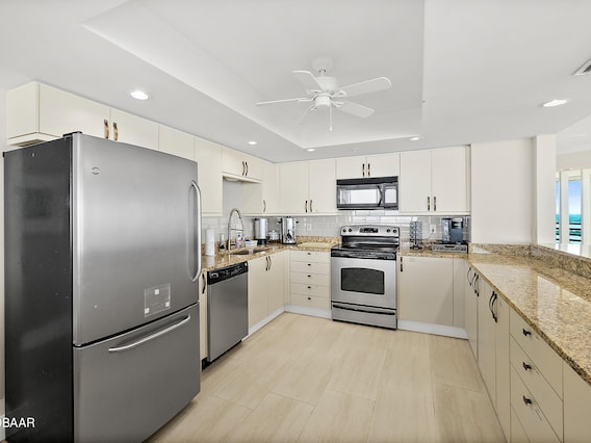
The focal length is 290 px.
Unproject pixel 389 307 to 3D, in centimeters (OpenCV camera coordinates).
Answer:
(110, 101, 342)

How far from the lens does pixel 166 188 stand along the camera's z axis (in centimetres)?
176

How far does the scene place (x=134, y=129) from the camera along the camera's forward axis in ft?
7.27

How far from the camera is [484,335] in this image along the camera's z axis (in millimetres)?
2202

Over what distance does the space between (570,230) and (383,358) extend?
5051 mm

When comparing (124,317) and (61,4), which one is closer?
(61,4)

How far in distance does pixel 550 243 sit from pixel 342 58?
2771 millimetres

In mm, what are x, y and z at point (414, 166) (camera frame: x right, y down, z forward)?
(1512, -698, 3736)

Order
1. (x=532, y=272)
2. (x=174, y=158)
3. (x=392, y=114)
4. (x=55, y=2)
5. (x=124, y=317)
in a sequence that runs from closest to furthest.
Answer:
(x=55, y=2)
(x=124, y=317)
(x=174, y=158)
(x=532, y=272)
(x=392, y=114)

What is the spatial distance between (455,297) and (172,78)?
338cm

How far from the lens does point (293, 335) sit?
3.25 m

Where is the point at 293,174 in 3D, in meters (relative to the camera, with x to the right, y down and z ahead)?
(-0.04, -0.72, 4.37)

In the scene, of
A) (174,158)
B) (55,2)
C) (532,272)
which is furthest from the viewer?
(532,272)

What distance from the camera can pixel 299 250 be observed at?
391 centimetres

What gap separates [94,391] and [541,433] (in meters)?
1.95

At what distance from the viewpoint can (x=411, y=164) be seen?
375 cm

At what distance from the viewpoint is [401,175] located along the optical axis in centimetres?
380

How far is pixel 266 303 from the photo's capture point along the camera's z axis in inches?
137

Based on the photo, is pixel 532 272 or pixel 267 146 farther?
pixel 267 146

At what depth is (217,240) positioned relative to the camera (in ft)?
12.1

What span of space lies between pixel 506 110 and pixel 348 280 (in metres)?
2.30

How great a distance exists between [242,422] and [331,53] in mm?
2428

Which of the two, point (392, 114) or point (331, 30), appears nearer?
point (331, 30)
